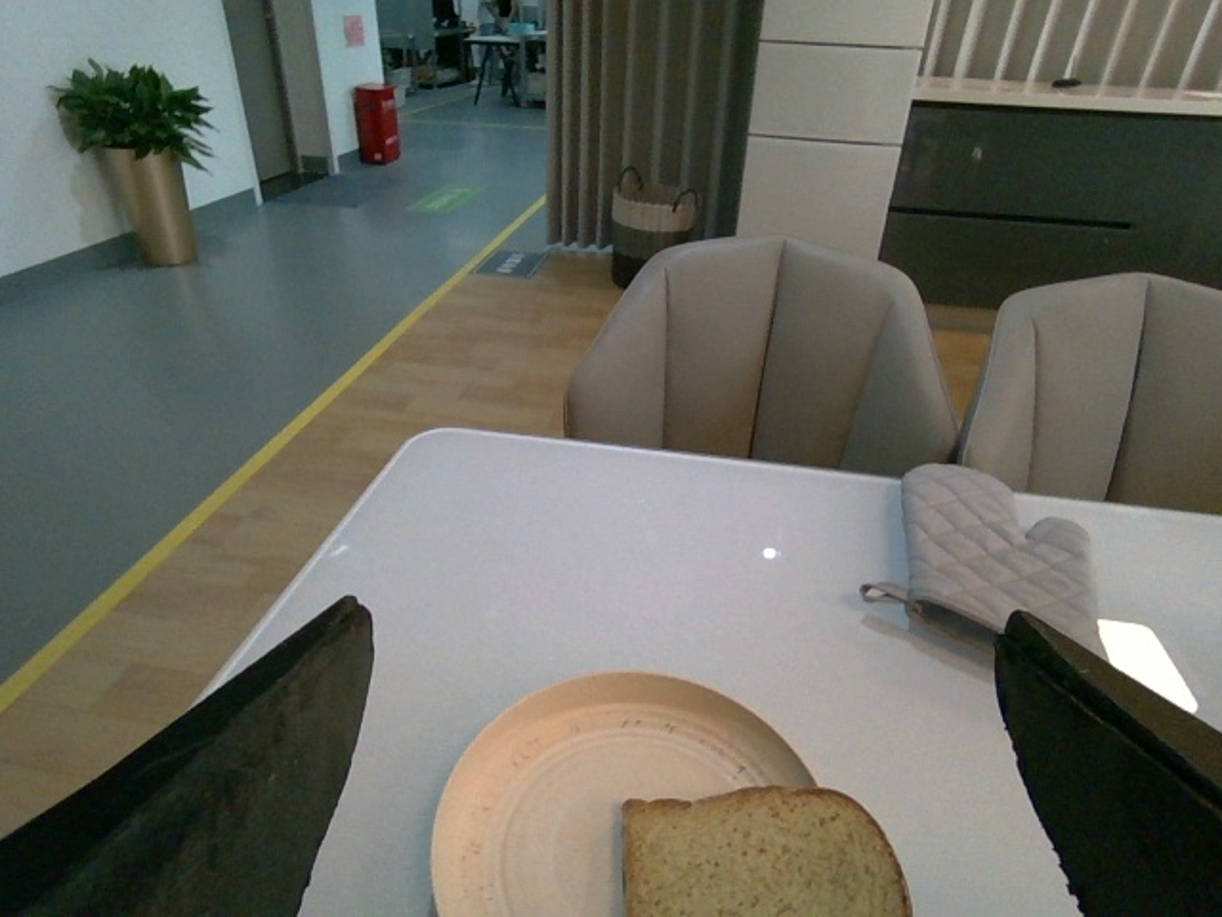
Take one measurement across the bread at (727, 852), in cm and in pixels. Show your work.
Real size ~ 13.9 cm
Edges: (623, 852), (894, 852)
Size in pixels = 894 - 623 = 271 px
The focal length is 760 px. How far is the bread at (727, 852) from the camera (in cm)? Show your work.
Distance = focal length * real size / size in pixels = 760 * 13.9 / 271 = 39.0 cm
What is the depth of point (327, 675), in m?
0.086
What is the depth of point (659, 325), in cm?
91.6
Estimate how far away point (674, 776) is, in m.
0.471
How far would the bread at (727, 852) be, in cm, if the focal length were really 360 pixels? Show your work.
Distance = focal length * real size / size in pixels = 360 * 13.9 / 271 = 18.5 cm
